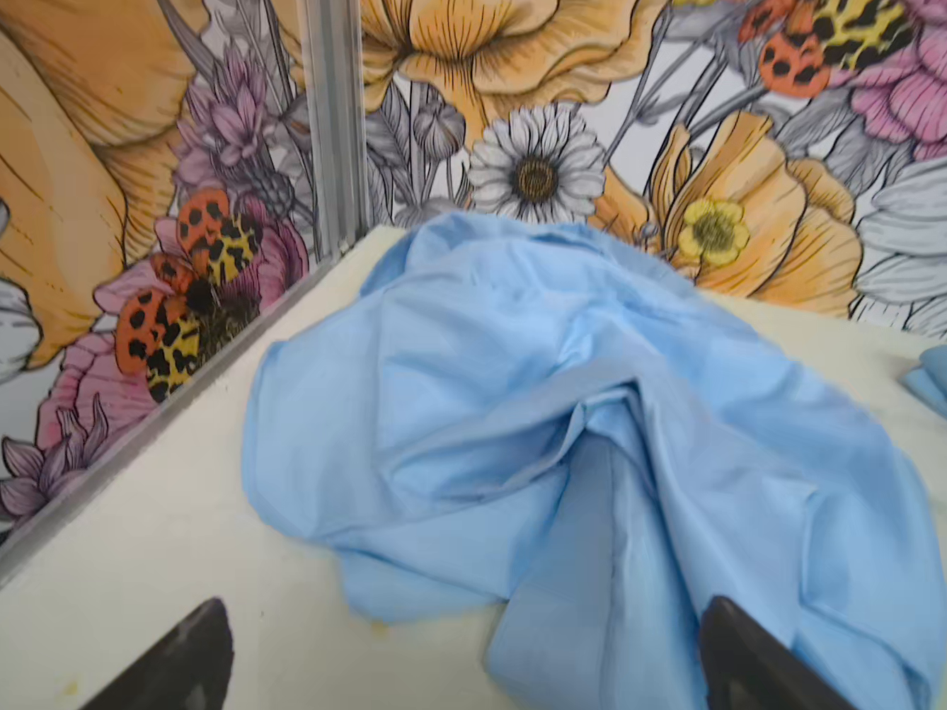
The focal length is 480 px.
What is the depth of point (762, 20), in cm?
34.9
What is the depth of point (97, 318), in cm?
27.8
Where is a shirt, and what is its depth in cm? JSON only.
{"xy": [540, 426], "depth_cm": 18.8}
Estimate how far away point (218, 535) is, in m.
0.22
